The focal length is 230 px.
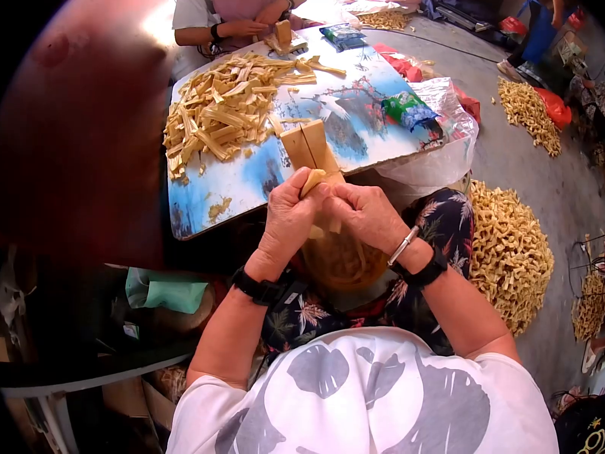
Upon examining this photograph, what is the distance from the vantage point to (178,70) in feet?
4.088

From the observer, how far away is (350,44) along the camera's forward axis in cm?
49.2

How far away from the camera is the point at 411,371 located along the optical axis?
203mm

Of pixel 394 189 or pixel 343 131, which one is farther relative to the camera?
pixel 394 189

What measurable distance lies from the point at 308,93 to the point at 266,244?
14.56 inches

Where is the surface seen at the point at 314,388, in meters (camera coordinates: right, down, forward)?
(0.010, 0.166, 0.200)

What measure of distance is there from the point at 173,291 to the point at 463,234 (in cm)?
76.2

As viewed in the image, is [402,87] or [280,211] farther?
[402,87]

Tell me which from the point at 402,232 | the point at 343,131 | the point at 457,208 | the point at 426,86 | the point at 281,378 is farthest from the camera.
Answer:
the point at 426,86

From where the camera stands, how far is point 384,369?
9.03 inches

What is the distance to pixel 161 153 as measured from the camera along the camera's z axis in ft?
1.518

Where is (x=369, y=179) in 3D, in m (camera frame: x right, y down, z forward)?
(0.213, -0.158, 0.723)

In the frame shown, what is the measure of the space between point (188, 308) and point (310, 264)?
17.40 inches

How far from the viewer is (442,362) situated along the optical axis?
202 millimetres

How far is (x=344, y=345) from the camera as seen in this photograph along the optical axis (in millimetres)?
279

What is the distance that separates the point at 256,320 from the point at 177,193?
0.328 m

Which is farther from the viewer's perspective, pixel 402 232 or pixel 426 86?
pixel 426 86

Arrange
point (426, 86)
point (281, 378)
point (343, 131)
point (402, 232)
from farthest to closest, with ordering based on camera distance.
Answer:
point (426, 86), point (343, 131), point (402, 232), point (281, 378)

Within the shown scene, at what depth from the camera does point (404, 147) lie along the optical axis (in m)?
0.393

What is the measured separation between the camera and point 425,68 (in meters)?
0.831

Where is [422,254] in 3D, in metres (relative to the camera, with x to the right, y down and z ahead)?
(0.146, 0.032, 0.256)

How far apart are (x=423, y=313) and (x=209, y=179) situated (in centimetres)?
49.1

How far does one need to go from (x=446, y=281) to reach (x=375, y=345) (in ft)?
0.455
